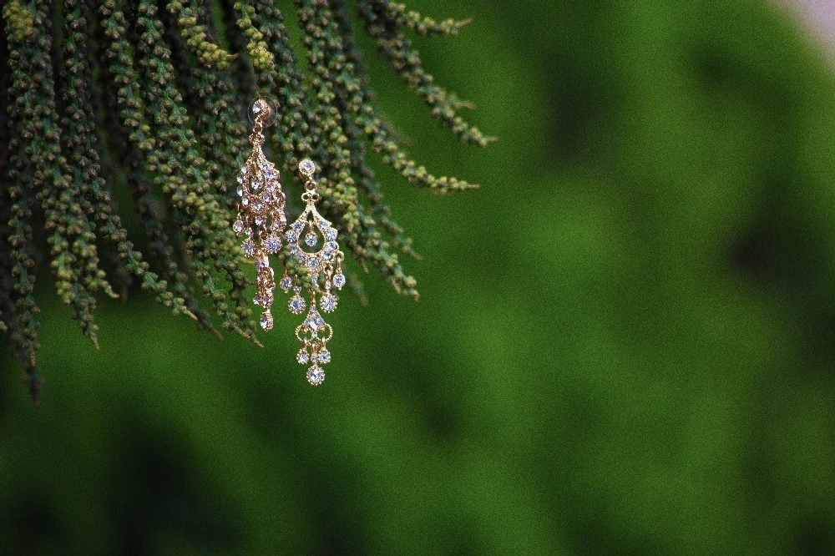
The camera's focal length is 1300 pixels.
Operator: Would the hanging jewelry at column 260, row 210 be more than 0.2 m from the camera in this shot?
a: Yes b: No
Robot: a
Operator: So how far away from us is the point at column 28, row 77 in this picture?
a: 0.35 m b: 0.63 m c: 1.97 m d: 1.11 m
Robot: a
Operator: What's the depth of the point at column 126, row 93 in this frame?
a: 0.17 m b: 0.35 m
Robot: b
